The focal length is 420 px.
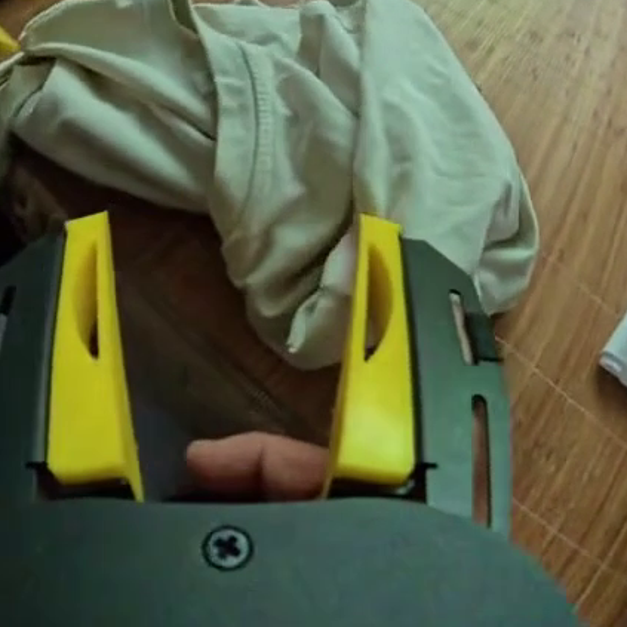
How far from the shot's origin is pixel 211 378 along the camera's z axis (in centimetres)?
22.6

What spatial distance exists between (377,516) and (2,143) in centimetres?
34.1

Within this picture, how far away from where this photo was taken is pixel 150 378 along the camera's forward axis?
23.6cm

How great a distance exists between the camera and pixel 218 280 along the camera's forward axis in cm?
23.6

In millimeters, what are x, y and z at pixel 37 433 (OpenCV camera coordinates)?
(-47, 23, 61)

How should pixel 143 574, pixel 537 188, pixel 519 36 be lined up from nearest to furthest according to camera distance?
pixel 143 574
pixel 537 188
pixel 519 36

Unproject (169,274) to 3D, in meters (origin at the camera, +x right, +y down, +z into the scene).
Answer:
(-0.086, -0.022, 0.237)

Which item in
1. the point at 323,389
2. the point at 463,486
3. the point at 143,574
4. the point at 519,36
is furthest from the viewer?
the point at 519,36

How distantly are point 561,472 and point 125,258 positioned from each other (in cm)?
29.2

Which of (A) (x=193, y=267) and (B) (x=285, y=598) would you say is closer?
(B) (x=285, y=598)

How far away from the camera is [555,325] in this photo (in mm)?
237

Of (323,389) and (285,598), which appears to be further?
(323,389)

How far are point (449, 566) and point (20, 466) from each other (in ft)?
0.224

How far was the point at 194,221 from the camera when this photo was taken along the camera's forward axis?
245 millimetres

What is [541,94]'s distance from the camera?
0.289 m

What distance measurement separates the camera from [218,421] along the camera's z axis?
0.224 metres

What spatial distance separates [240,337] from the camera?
0.229m

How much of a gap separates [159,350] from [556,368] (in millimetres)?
235

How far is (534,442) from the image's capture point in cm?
21.8

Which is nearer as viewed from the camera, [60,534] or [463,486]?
[60,534]

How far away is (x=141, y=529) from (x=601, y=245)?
31.0 centimetres

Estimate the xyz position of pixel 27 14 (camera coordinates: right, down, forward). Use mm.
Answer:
(-318, -332, 309)

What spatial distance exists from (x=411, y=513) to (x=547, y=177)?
28.7 centimetres
